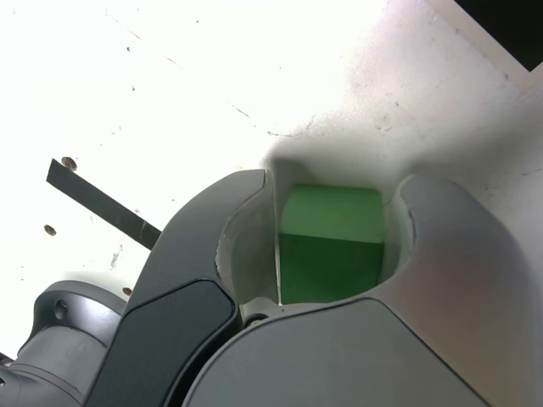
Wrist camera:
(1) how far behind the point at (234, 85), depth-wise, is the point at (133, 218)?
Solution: 56 mm
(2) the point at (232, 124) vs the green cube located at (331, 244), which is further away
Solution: The point at (232, 124)
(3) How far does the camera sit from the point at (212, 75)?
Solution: 140 mm
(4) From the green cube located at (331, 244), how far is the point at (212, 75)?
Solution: 86 mm
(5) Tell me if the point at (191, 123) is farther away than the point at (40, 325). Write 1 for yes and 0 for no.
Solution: 0
